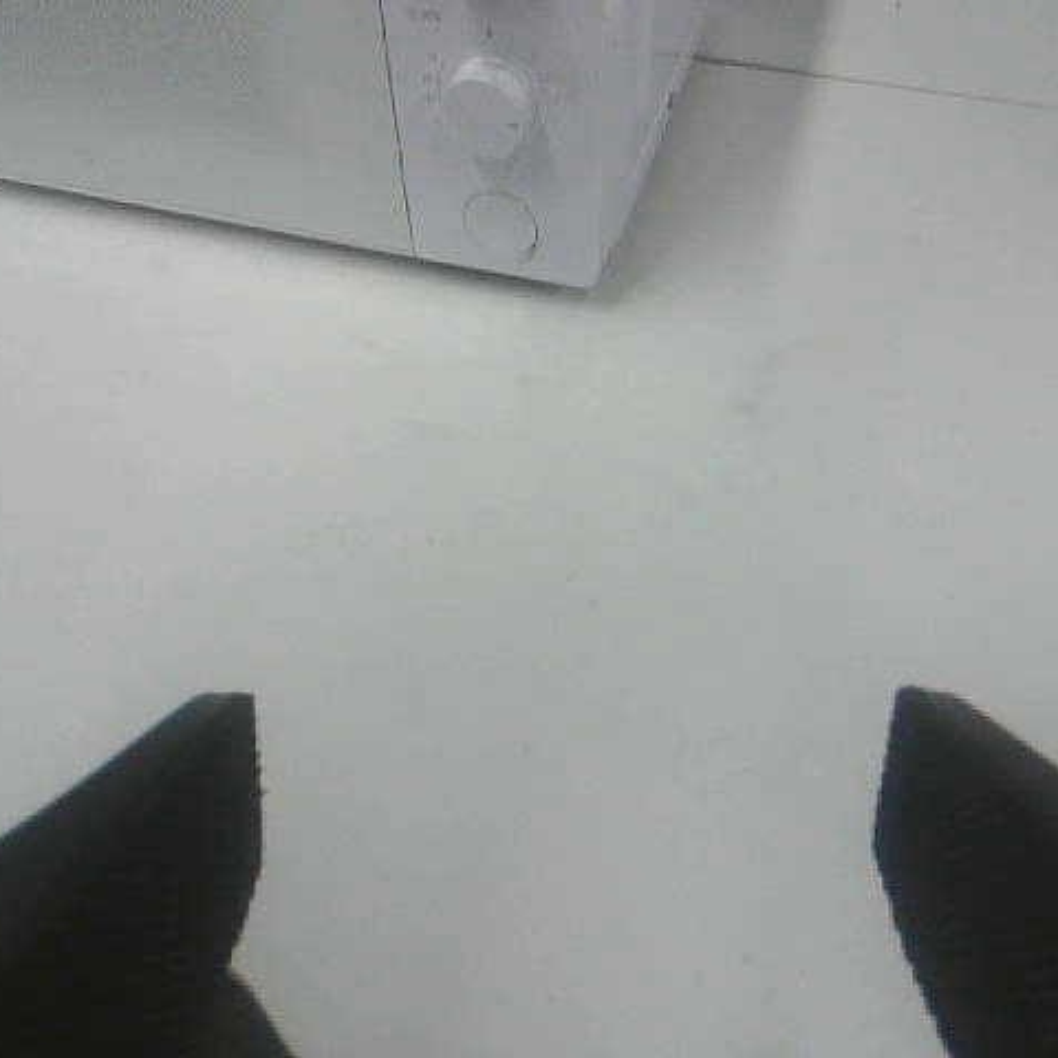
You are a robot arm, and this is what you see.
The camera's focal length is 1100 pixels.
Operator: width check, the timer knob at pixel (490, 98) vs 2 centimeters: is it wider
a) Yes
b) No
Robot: a
